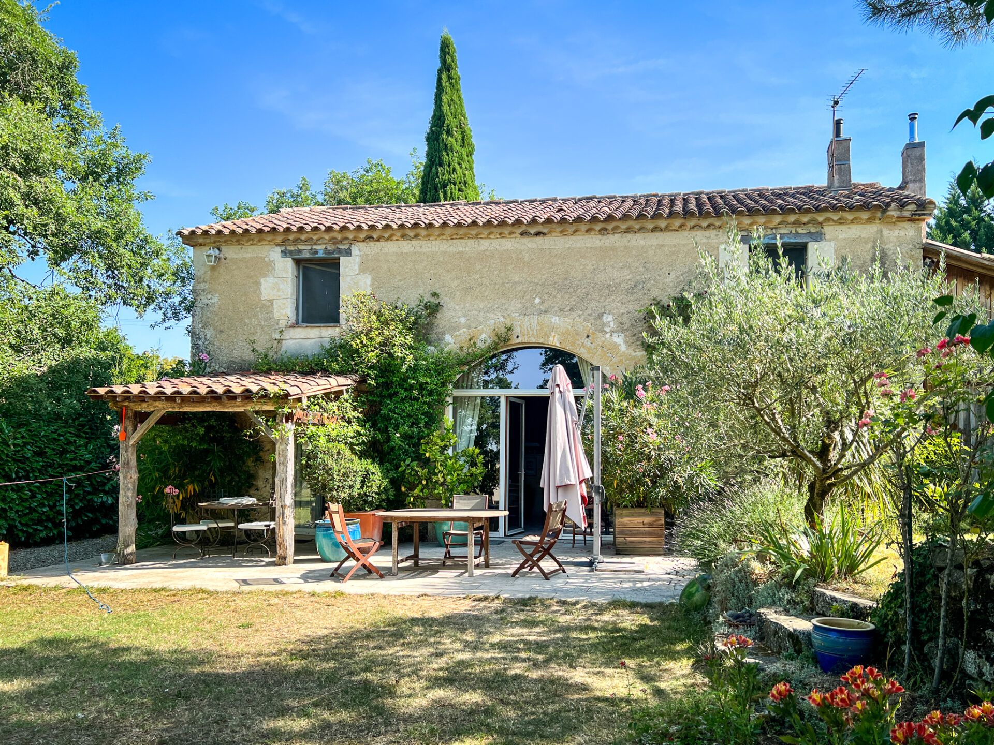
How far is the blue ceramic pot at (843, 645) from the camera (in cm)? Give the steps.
Opposite edges: (811, 641), (873, 641)
Physical span: about 32.7 cm
Span in pixels = 873 - 811 = 62 px
Focal length: about 710 px
Distance from the camera = focal length * physical span / span in pixels = 710 * 32.7 / 62 = 374.5 cm
